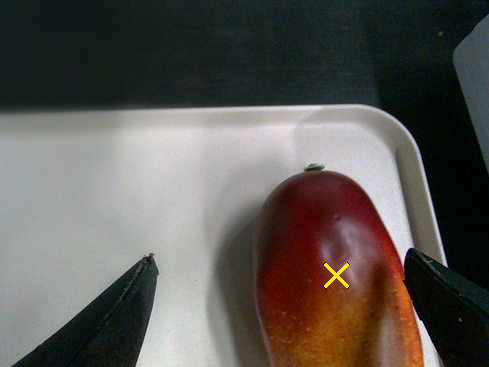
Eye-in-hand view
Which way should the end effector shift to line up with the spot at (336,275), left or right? Confirmed: right.
